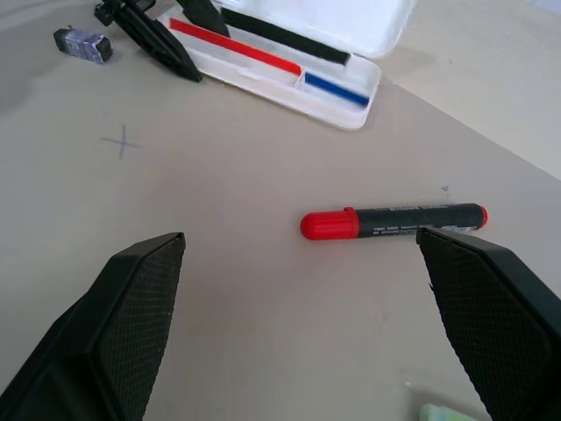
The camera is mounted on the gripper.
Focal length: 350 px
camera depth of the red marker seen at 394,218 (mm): 206
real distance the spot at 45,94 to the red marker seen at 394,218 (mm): 245
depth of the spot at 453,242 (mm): 85
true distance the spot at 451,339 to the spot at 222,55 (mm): 269
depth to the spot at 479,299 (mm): 73
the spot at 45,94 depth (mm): 233
